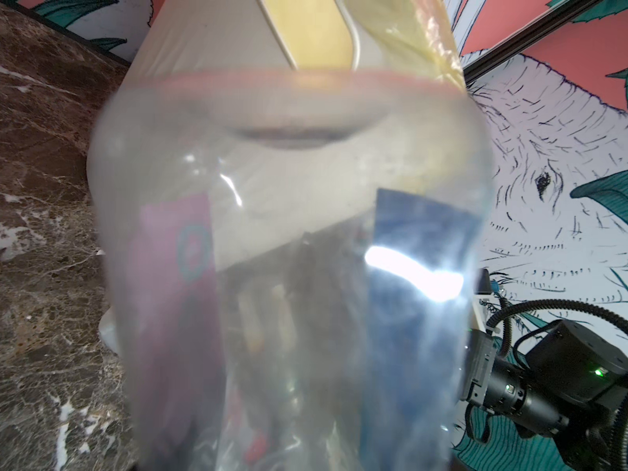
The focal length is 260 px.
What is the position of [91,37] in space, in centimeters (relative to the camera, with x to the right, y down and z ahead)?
(-30.6, -25.4, 33.6)

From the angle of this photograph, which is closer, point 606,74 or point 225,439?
point 225,439

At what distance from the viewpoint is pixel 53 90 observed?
0.845ft

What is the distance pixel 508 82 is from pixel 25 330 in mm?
964

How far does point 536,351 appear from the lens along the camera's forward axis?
0.306 m

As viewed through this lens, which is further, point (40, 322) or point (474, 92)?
point (474, 92)

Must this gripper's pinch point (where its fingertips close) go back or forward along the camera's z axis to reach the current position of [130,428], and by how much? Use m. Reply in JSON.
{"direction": "forward", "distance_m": 0.122}

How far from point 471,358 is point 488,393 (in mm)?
51

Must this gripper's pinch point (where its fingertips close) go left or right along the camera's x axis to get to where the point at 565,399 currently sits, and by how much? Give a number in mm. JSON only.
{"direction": "right", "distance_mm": 264}

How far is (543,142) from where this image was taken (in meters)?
0.653

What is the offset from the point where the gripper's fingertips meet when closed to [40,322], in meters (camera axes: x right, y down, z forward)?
(-0.207, 0.016, 0.097)

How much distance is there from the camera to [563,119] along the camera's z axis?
63.5cm

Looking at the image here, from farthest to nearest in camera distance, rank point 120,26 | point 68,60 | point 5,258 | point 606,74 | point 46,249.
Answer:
point 606,74
point 120,26
point 68,60
point 46,249
point 5,258

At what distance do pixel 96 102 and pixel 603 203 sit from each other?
925mm

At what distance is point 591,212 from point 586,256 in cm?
9.0

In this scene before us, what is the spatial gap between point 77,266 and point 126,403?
0.399 ft

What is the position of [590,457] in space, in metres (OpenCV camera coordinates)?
(0.272, 0.205, 0.286)

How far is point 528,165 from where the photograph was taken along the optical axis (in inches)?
26.18

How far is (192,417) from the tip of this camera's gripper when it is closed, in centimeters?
12.4

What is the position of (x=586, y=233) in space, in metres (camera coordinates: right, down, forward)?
(0.586, -0.005, 0.612)

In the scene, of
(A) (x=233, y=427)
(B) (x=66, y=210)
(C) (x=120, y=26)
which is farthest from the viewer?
(C) (x=120, y=26)

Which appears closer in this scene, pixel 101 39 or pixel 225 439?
pixel 225 439

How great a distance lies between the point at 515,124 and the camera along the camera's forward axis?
2.232 feet

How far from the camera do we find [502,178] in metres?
0.689

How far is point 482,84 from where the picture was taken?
0.716 m

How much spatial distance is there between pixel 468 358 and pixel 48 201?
0.430m

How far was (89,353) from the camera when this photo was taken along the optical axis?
0.696 ft
